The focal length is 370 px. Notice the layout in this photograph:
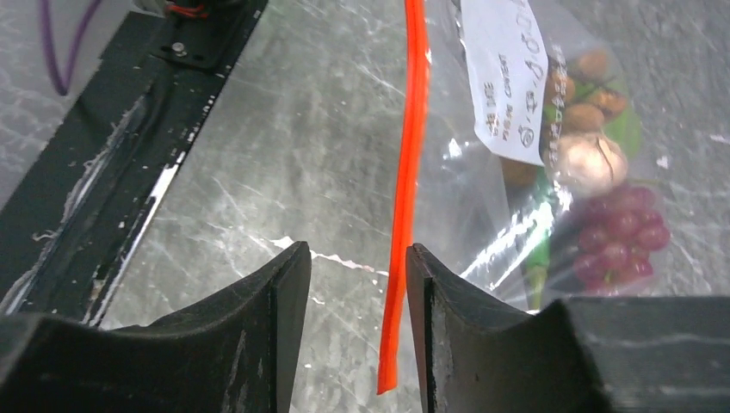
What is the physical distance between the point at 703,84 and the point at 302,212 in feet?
1.45

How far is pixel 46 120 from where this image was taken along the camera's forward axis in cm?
33.7

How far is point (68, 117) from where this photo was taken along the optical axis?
0.34 m

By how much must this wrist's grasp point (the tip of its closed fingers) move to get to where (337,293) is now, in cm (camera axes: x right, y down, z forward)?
(-2.1, 5.3, 15.0)

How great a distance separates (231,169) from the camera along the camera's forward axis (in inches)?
13.11

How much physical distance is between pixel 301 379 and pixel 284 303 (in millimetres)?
200

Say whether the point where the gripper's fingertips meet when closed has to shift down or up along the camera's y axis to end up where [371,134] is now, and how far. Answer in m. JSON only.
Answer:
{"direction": "up", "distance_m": 0.085}

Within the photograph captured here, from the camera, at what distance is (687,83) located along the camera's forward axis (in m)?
0.39

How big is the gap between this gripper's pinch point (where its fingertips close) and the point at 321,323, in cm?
16.3

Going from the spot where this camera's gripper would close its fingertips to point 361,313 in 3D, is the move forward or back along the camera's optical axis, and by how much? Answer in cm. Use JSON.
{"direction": "forward", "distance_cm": 14.6}

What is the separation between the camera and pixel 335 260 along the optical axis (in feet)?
1.01

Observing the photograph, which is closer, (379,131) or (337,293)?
(337,293)

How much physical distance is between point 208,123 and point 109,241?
131 millimetres

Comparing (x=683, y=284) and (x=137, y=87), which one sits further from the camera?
(x=137, y=87)

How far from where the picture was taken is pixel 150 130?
1.117 feet

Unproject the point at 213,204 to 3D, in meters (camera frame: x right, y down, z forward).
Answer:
(-0.137, 0.000, 0.321)

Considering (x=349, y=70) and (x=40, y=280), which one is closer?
(x=40, y=280)

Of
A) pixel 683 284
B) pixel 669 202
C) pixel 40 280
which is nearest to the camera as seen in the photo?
pixel 40 280

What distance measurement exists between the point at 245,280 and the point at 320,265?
205mm

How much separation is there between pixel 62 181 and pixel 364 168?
25.9 centimetres

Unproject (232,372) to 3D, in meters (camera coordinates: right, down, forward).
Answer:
(-0.026, 0.031, 0.068)

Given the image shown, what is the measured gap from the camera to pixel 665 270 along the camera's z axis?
0.32m

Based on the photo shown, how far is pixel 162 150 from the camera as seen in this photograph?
0.34m

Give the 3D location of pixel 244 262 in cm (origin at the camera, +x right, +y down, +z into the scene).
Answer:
(-10.4, 4.7, 30.5)

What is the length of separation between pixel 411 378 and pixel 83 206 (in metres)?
0.30

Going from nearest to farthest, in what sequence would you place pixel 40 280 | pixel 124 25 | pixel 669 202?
pixel 40 280 → pixel 669 202 → pixel 124 25

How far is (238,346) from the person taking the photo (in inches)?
2.79
